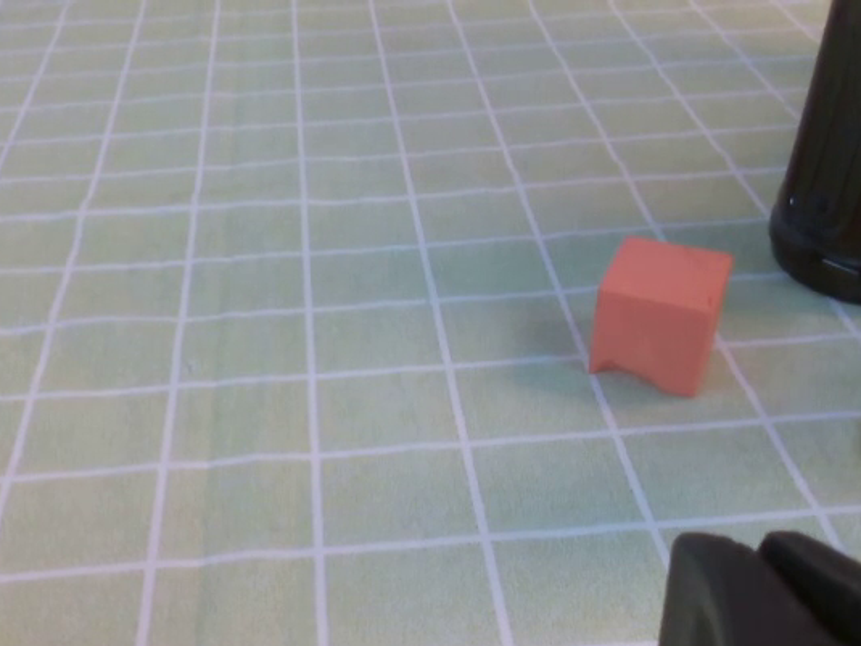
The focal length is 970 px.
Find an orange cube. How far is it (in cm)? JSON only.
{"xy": [660, 314], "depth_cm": 30.5}
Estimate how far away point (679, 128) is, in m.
0.462
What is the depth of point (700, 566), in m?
0.105
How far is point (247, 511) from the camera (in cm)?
29.2
